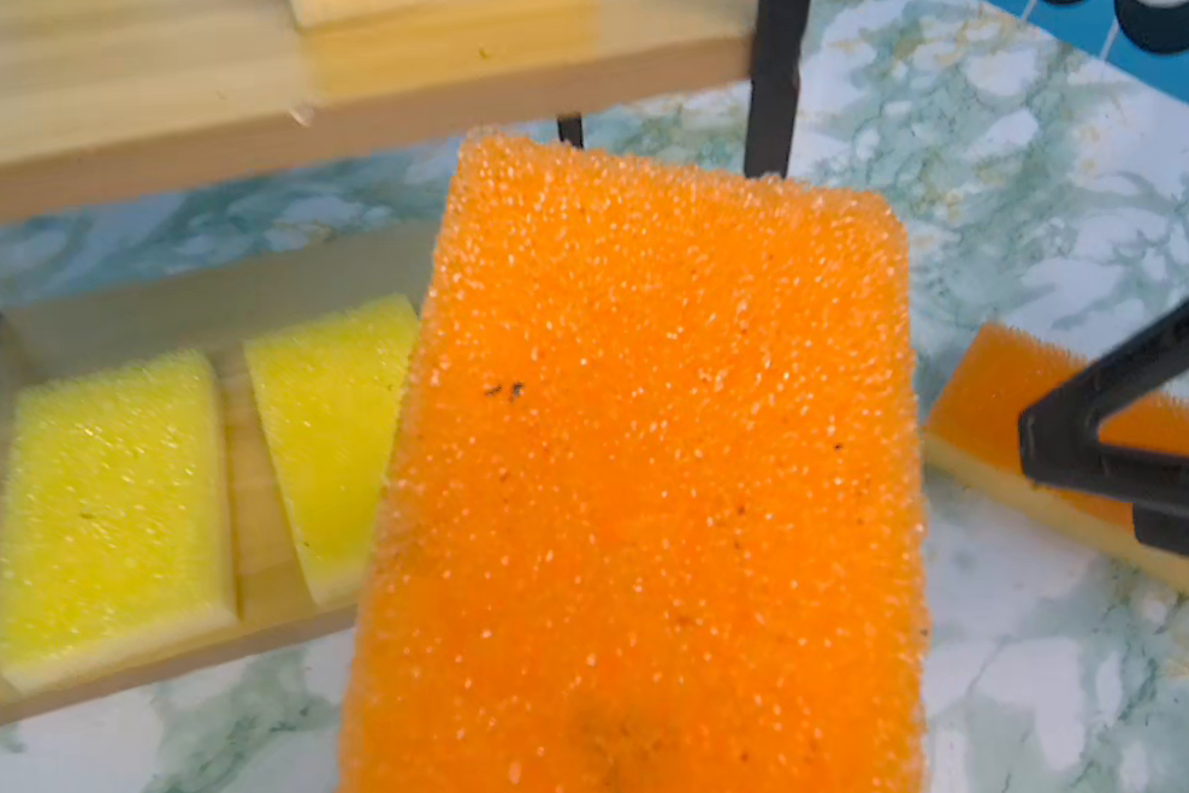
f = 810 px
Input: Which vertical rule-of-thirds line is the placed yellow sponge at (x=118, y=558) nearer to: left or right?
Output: Left.
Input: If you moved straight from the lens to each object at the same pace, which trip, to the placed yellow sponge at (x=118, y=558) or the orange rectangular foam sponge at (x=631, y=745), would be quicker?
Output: The orange rectangular foam sponge.
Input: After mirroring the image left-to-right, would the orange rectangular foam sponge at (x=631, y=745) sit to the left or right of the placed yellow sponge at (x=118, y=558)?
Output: Left.
